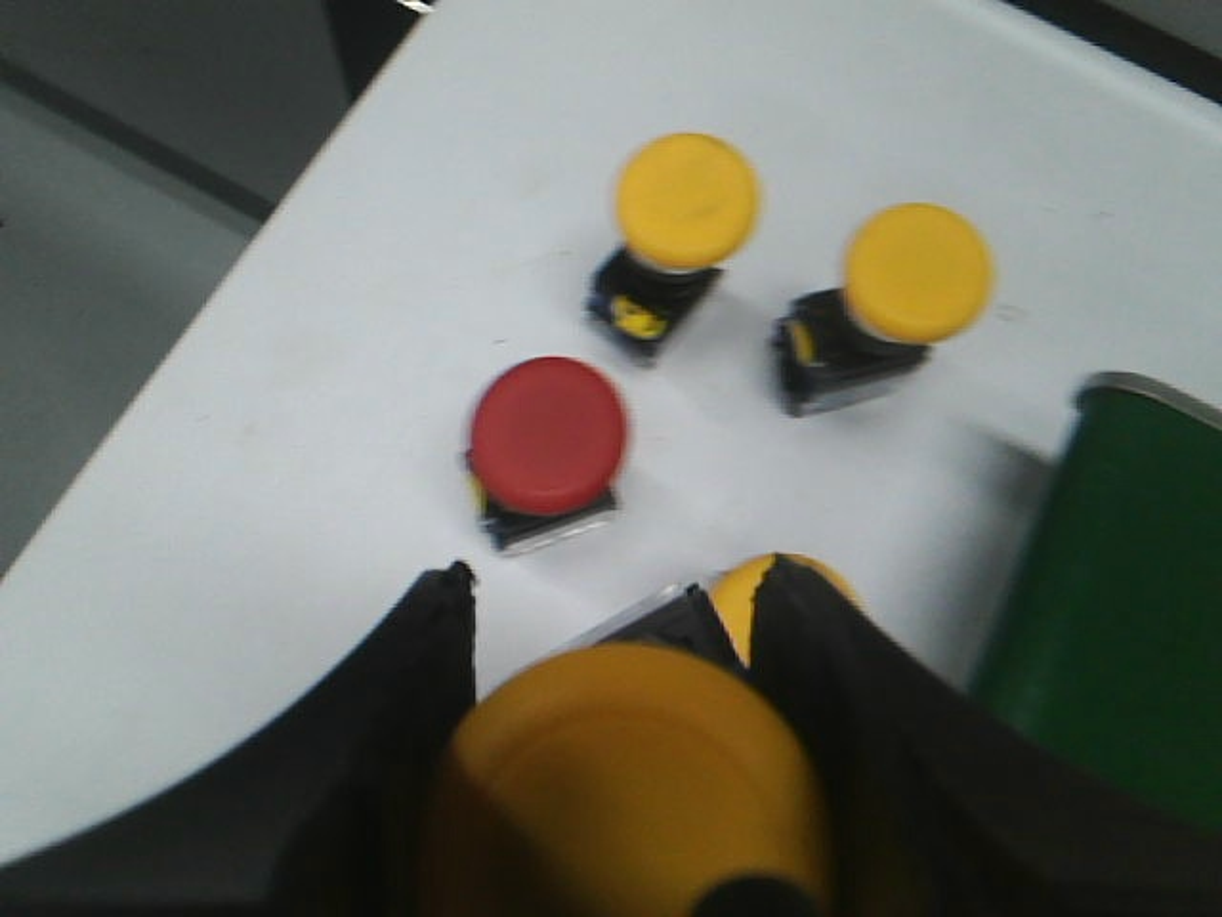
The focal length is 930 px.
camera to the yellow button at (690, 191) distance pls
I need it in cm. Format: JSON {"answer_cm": 23.6}
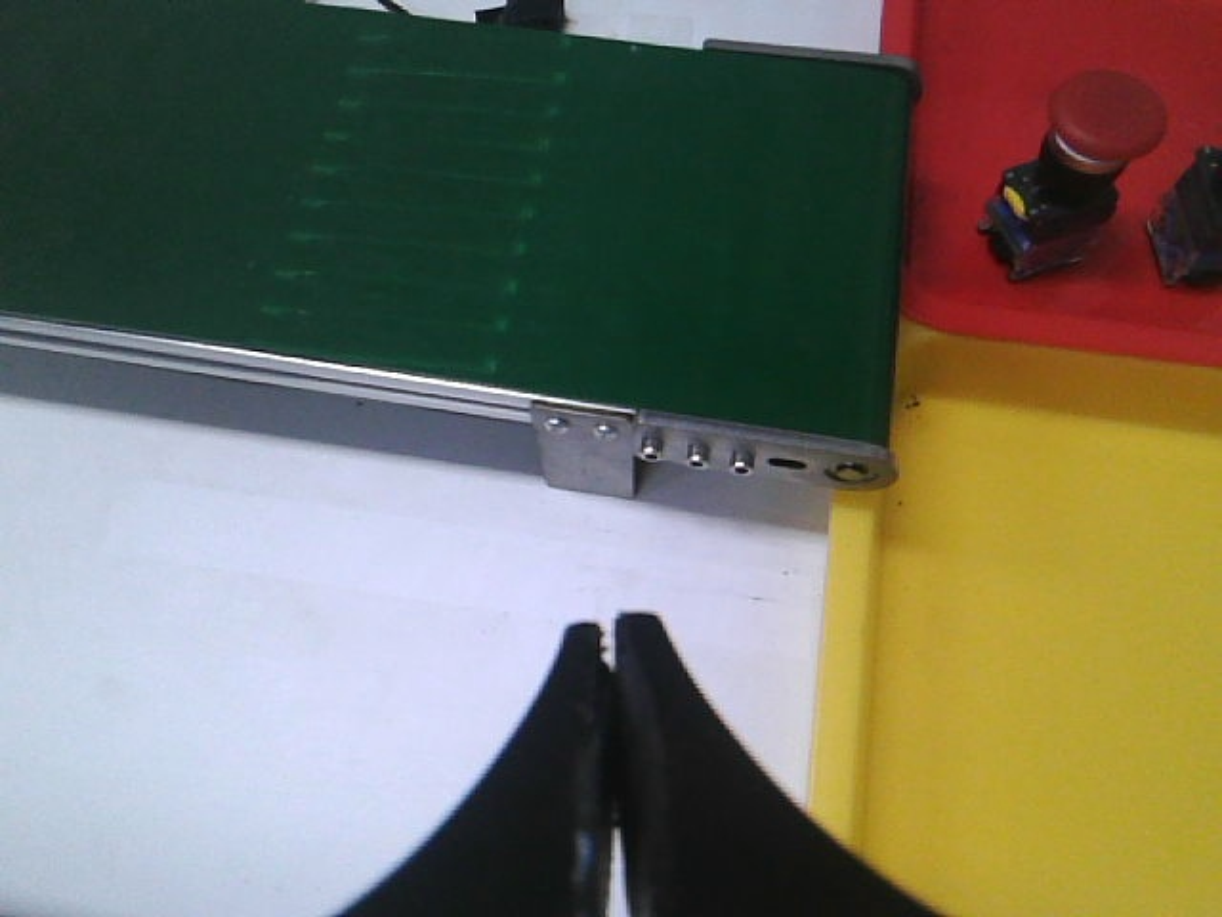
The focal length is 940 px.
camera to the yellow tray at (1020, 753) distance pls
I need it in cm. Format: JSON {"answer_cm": 30.6}
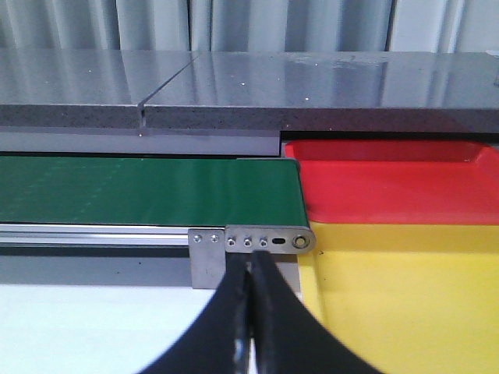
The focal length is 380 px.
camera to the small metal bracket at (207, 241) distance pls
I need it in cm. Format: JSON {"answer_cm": 34.6}
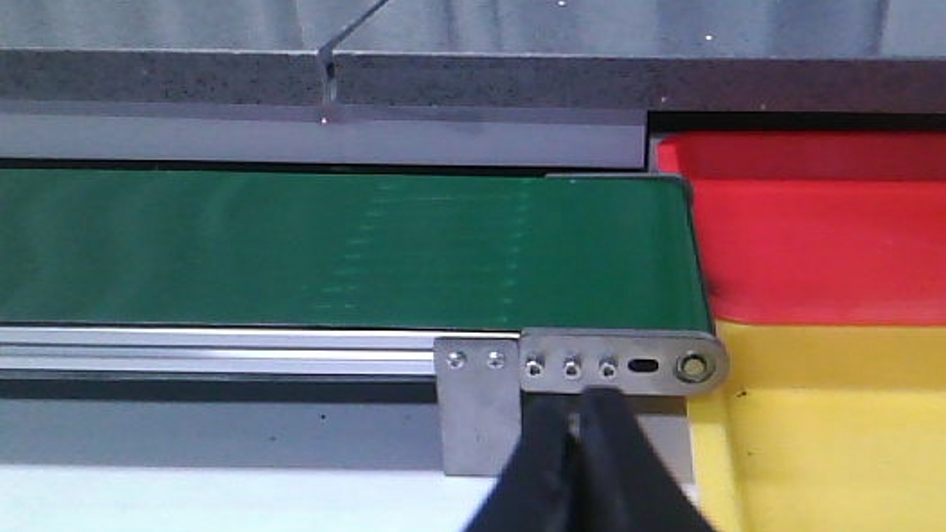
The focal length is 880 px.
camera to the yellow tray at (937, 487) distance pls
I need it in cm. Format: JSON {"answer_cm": 35.9}
